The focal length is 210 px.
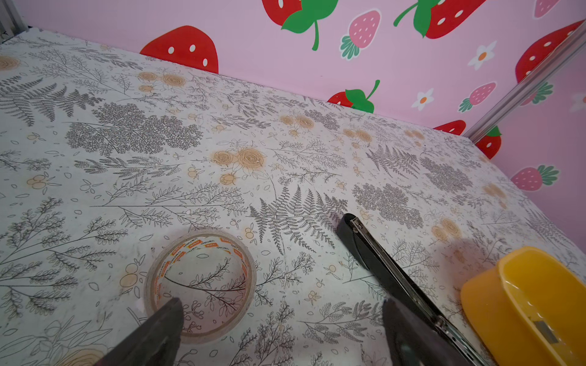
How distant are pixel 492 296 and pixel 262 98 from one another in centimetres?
46.3

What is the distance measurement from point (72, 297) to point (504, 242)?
631 millimetres

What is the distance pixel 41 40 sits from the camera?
345 mm

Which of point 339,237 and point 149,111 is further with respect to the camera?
point 149,111

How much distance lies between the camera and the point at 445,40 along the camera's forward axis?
49.5cm

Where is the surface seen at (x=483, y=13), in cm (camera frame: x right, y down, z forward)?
(45.2, -37.8, 46.6)

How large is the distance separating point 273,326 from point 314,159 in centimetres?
25.1

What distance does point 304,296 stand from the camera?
0.220 meters

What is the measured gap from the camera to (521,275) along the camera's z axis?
30.0cm

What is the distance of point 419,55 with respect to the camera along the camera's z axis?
514 mm

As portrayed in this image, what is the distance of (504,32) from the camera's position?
500 millimetres

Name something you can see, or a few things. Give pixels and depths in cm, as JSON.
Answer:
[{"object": "tape roll", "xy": [203, 285], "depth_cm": 19.8}]

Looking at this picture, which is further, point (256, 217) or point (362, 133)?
point (362, 133)

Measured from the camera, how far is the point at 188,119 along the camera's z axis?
0.333 meters

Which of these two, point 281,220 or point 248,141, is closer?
point 281,220

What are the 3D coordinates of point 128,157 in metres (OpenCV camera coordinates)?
(-0.197, -0.040, 0.258)

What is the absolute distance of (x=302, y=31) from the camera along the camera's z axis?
1.459ft

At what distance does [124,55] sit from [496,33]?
0.833m
